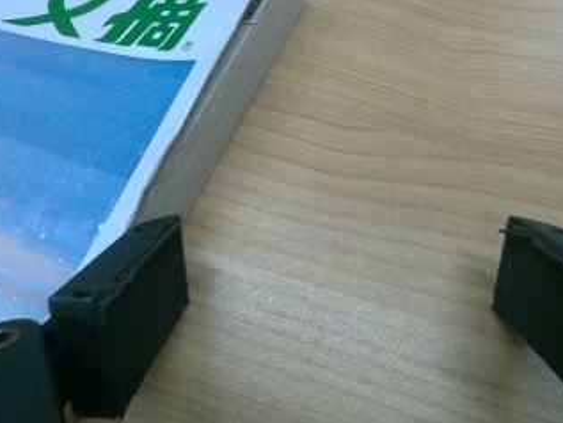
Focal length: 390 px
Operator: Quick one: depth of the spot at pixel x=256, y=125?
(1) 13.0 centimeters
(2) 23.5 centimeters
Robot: 1
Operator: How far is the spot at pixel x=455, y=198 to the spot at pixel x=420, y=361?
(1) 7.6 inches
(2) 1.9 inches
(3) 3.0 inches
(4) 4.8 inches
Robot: 2
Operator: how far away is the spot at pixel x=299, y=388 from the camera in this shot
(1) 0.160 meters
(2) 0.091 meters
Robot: 2
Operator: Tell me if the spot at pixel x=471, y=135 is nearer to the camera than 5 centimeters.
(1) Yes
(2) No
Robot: 2
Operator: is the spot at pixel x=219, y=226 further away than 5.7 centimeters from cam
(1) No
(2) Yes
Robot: 2
